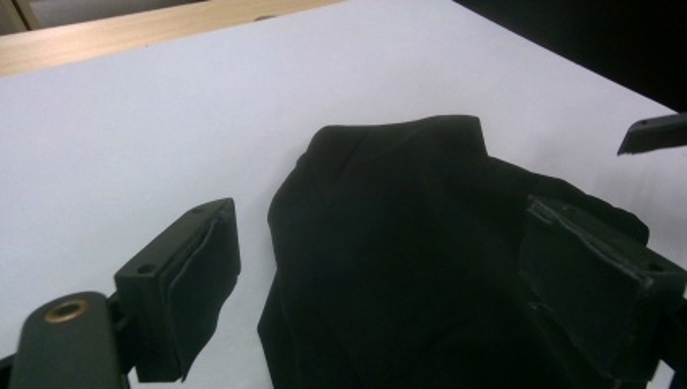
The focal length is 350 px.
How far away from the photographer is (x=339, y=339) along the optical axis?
16.2 centimetres

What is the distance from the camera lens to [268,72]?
0.31 meters

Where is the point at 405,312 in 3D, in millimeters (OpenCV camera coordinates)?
(30, 57, 172)

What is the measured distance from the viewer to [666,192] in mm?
297

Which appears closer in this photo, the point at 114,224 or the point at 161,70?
the point at 114,224

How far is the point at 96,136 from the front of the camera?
23.0 centimetres

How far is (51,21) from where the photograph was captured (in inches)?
47.22

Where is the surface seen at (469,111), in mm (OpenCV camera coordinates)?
(116, -78, 324)

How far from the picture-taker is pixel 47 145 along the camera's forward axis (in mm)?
219

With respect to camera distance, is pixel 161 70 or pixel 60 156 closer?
pixel 60 156

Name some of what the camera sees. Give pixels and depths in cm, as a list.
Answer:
- cloth (405, 243): 19.6 cm

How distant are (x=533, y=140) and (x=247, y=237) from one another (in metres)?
0.26

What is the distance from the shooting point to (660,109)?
0.39 meters

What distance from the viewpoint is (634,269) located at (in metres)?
0.06

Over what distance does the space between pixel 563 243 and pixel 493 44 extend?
1.369ft

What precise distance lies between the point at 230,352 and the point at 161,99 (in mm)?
196

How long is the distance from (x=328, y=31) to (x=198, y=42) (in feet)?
0.44

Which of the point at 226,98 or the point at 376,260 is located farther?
the point at 226,98
